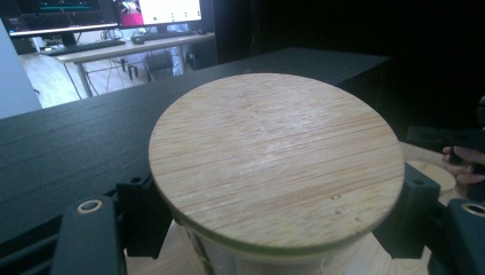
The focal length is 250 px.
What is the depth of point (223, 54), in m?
1.588
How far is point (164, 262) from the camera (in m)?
0.339
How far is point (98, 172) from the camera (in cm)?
15.5
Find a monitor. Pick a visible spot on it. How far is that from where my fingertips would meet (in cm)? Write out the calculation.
Where the fingertips would meet: at (263, 154), depth ~ 11.4 cm
Monitor: at (142, 14), depth ~ 176.8 cm
Ahead = object depth - fingertip depth = 176.8 - 11.4 = 165.4 cm
Right of the fingertips ~ -72.6 cm
Down from the fingertips ~ -89.0 cm
Distance = sqrt(ahead**2 + right**2 + down**2) = sqrt(165.4**2 + (-72.6)**2 + (-89.0)**2) = 201.4 cm
